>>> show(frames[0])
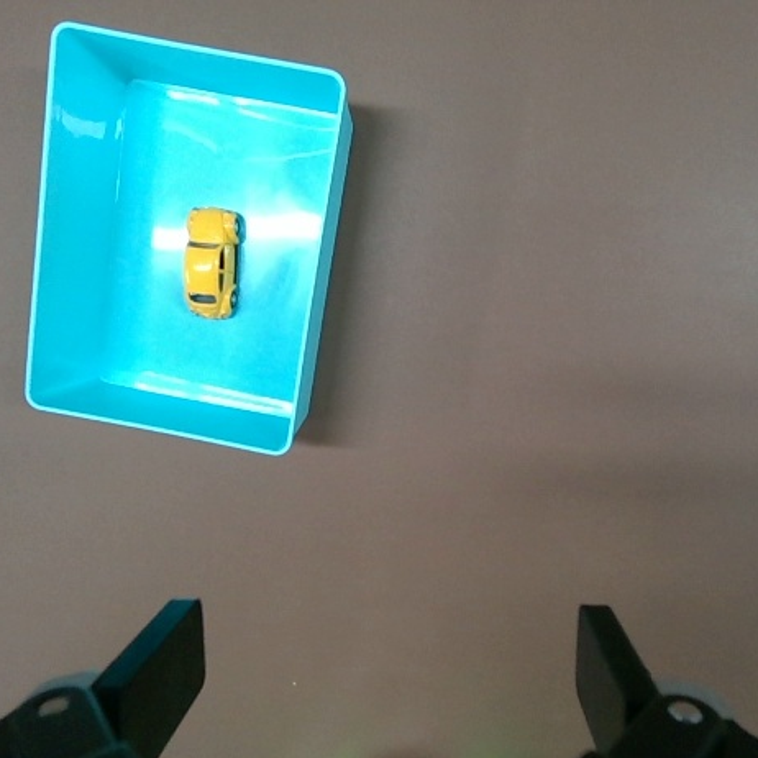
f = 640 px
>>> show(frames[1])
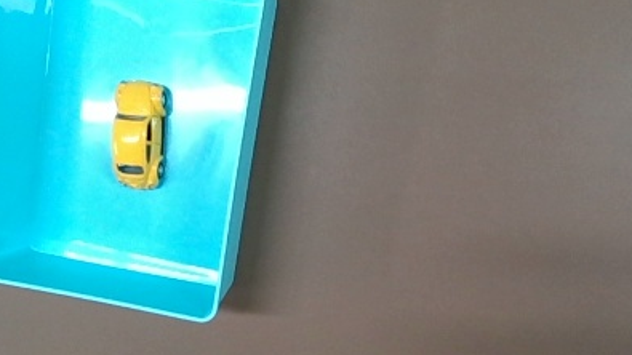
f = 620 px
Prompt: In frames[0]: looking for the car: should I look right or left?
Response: Left

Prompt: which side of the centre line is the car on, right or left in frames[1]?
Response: Left

